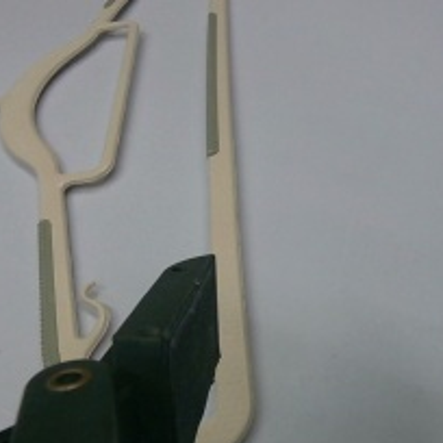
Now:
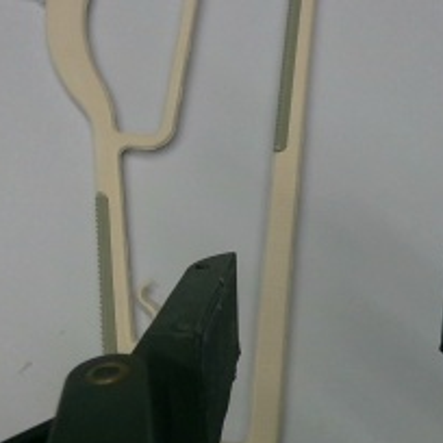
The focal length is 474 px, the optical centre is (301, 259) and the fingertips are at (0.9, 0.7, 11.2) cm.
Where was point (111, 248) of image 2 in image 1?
[54, 264]
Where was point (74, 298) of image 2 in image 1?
[13, 315]
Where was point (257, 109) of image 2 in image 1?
[190, 136]
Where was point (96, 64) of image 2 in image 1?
[42, 135]
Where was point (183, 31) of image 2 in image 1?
[119, 101]
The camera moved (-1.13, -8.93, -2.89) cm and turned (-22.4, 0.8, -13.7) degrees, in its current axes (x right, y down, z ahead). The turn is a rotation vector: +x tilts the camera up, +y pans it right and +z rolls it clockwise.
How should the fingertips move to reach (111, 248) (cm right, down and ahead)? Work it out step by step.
Match in image 1: (54, 264)
Lens distortion: small
Without the rotation = (54, 264) rotated by (22.4, -0.8, 13.7) degrees = (49, 1)
Shift in y = 1 - 248 = -247 px
Pixels from centre = 1 - 259 = -258 px
Depth = (focal length * move down - pixels from centre * move ahead) / shift = (474 * (-8.93) - (-258) * (-2.89)) / (-247) = (-4232.82 - 745.62) / (-247) = -4978.44 / (-247) = 20.2 cm
Right of the camera = (x - centre x) * depth / focal length = (111 - 301) * 20.2 / 474 = -8.1 cm
Down from the camera = (y - centre y) * depth / focal length = (248 - 259) * 20.2 / 474 = -0.5 cm
From the fingertips = (right, down, depth) - fingertips = (-8.1, -0.5, 20.2) - (0.9, 0.7, 11.2) = (-9.0, -1.2, 9.0) cm
If I closed now, would that point be between the fingertips? no
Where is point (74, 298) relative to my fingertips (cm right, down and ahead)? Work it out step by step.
Match in image 1: (13, 315)
Lens distortion: small
Without the rotation = (13, 315) rotated by (22.4, -0.8, 13.7) degrees = (4, 50)
Shift in y = 50 - 298 = -248 px
Pixels from centre = 50 - 259 = -209 px
Depth = (focal length * move down - pixels from centre * move ahead) / shift = (474 * (-8.93) - (-209) * (-2.89)) / (-248) = (-4232.82 - 604.01) / (-248) = -4836.83 / (-248) = 19.5 cm
Right of the camera = (x - centre x) * depth / focal length = (74 - 301) * 19.5 / 474 = -9.3 cm
Down from the camera = (y - centre y) * depth / focal length = (298 - 259) * 19.5 / 474 = 1.6 cm
From the fingertips = (right, down, depth) - fingertips = (-9.3, 1.6, 19.5) - (0.9, 0.7, 11.2) = (-10.2, 0.9, 8.3) cm
If I closed now, would that point be between the fingertips? no
